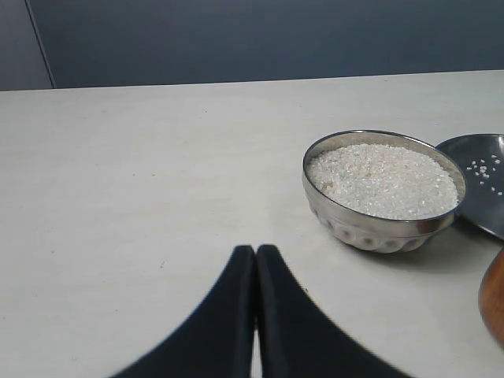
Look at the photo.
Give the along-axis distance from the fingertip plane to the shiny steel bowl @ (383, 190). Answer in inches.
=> 8.0 inches
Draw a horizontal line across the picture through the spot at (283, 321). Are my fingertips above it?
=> yes
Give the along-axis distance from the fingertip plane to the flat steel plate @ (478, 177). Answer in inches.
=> 11.6 inches
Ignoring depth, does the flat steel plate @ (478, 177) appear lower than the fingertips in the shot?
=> no
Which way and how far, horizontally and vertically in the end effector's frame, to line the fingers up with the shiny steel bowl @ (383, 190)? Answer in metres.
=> right by 0.112 metres, then down by 0.059 metres
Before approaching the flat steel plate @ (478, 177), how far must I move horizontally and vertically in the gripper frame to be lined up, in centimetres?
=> right by 24.4 centimetres, then down by 8.3 centimetres
